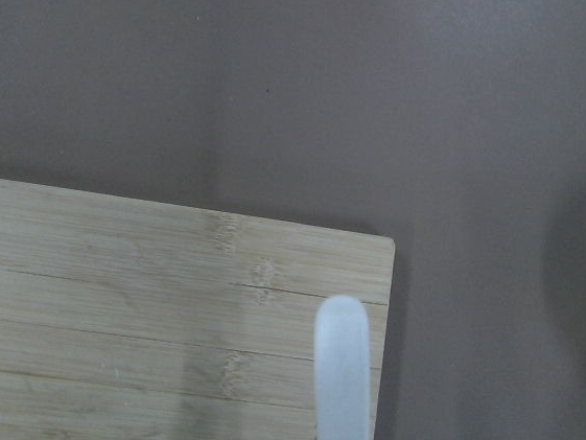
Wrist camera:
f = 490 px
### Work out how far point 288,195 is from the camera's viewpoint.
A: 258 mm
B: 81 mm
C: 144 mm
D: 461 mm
A: 258 mm

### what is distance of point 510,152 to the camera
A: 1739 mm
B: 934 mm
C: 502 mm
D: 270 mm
D: 270 mm

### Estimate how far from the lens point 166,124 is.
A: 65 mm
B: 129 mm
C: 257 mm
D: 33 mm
C: 257 mm

